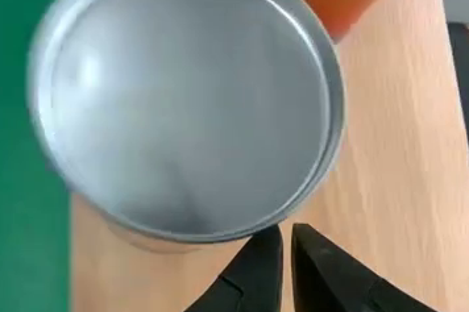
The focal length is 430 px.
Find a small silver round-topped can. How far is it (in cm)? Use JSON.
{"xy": [186, 86], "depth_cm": 10.3}
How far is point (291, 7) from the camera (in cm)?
11.0
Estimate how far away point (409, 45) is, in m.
0.239
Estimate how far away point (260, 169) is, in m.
0.103
